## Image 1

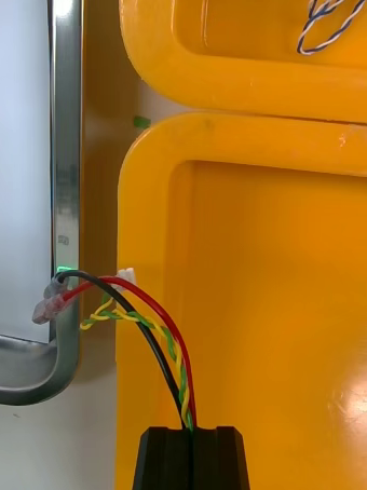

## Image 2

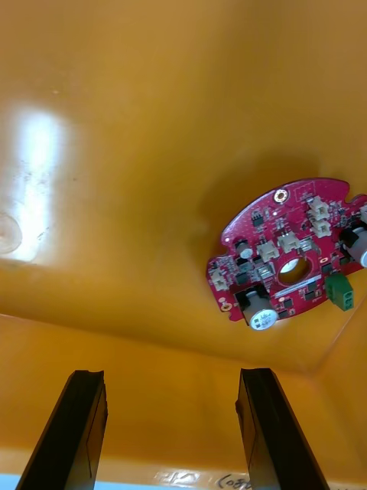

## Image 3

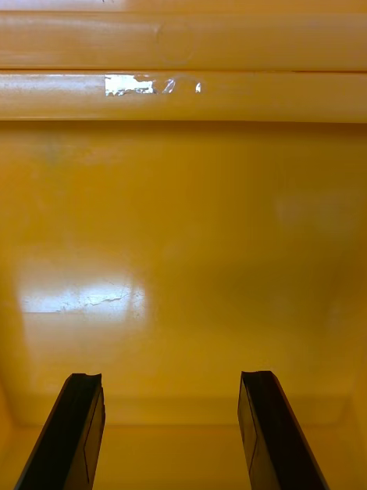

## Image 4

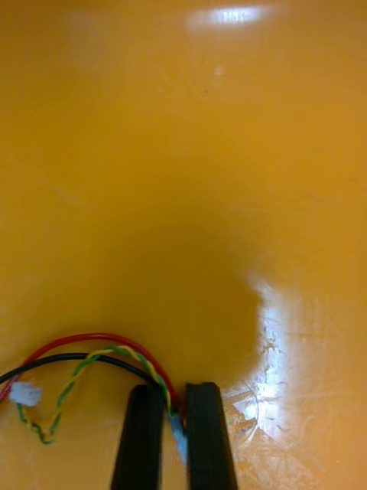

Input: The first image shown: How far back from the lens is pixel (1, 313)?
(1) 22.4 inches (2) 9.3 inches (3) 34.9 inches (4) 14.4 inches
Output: (2)
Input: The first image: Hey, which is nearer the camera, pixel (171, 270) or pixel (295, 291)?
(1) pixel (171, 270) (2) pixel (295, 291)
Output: (1)
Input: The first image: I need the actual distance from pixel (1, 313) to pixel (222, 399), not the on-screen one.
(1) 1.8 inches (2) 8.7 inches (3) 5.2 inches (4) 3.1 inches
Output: (3)
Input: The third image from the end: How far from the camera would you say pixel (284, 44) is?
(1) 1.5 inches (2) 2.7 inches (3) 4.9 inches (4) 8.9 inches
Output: (3)
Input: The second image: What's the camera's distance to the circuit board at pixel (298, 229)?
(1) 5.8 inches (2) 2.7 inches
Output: (1)
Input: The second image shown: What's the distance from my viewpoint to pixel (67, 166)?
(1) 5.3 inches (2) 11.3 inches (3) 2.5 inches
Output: (1)
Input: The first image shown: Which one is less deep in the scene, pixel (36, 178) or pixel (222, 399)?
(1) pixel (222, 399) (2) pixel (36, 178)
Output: (2)
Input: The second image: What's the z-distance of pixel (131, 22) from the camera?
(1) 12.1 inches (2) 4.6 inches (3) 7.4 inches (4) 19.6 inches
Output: (2)
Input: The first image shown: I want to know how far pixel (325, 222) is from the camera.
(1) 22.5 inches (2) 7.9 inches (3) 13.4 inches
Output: (2)
